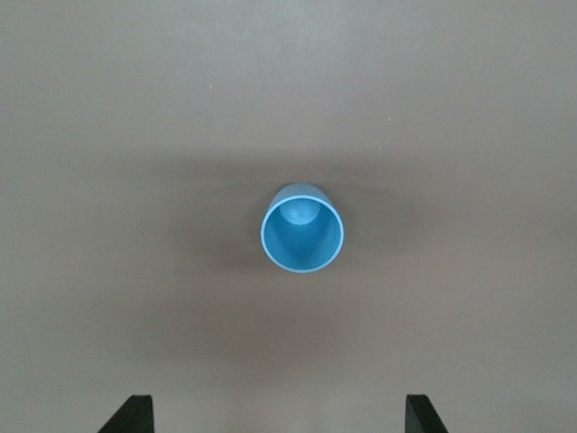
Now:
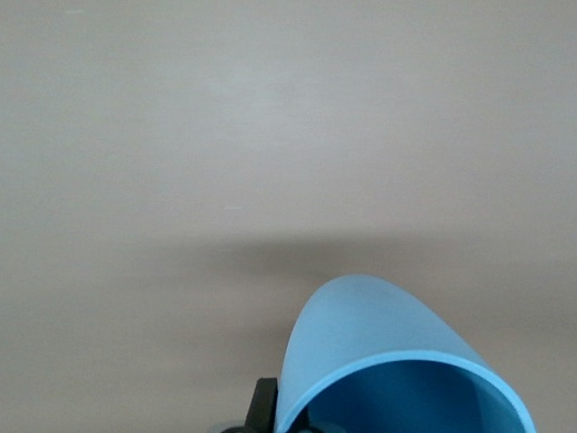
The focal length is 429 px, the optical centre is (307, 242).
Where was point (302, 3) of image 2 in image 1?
out of view
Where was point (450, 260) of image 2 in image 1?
[530, 157]
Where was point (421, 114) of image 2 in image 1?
[530, 53]
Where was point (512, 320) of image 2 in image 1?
[562, 201]
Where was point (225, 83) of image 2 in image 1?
[402, 21]
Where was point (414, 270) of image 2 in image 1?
[505, 162]
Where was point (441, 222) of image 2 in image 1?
[529, 131]
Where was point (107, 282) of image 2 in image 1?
[302, 158]
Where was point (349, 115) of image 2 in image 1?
[481, 51]
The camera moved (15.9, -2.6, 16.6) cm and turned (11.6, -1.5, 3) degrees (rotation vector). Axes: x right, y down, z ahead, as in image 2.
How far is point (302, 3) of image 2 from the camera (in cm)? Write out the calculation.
Match in image 1: out of view, so can't triangulate
Estimated depth ≈ 29.8 cm
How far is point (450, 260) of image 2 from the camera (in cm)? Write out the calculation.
Match in image 1: (530, 157)
Lens distortion: small
With the camera's turn undone = (530, 157) rotated by (-11.6, 1.5, -3) degrees = (537, 233)
Parallax in x = 537 − 450 = 87 px
Pixels from centre = 537 − 307 = 230 px
Depth = (focal length × move right − pixels from centre × move ahead) / parallax = (429 × 15.9 − 230 × 16.6) / 87 = (6821.1 − 3818) / 87 = 3003.1 / 87 = 34.5 cm
